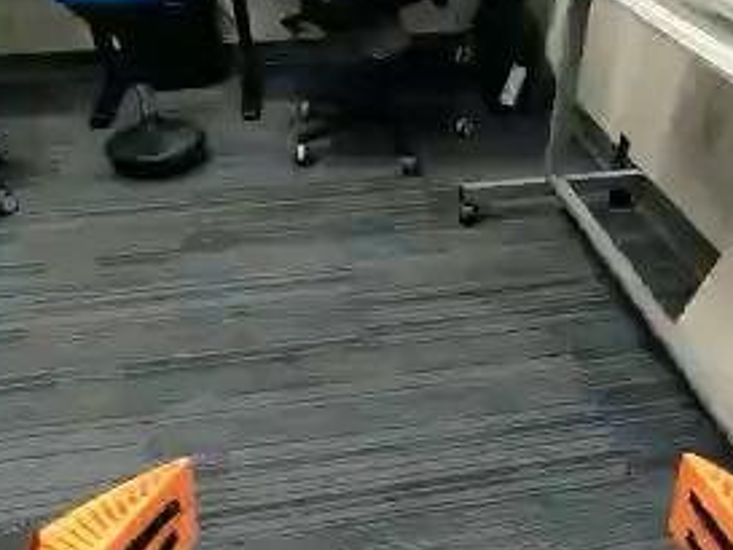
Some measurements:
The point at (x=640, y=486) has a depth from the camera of 112 cm.
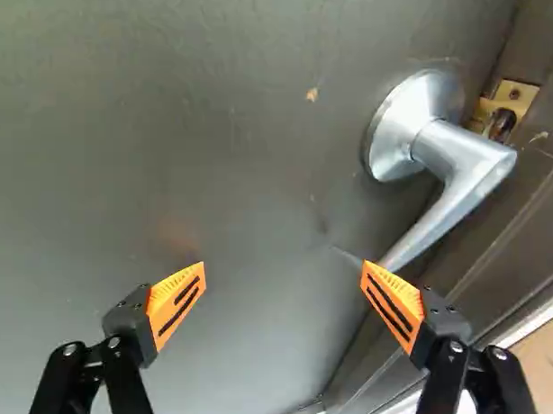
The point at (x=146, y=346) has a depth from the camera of 11 cm.
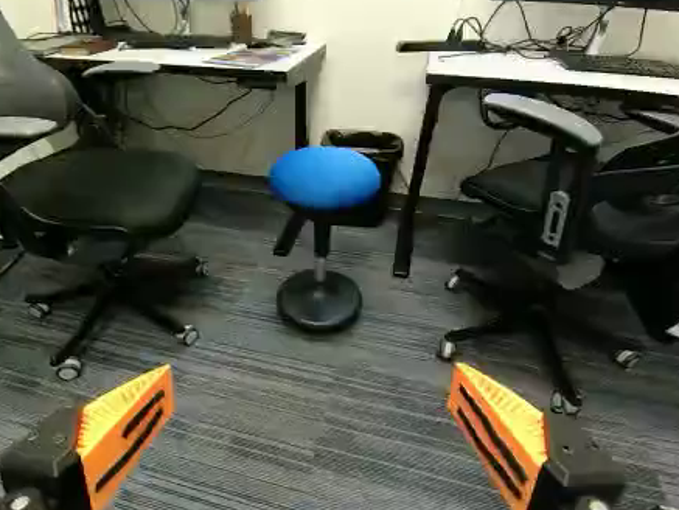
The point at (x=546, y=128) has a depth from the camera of 83 cm.
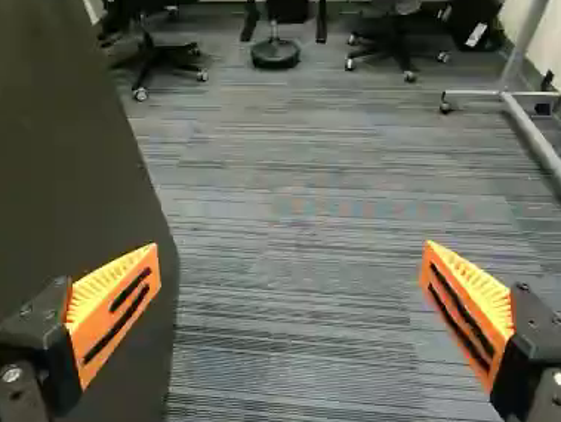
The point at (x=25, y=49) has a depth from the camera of 44 cm.
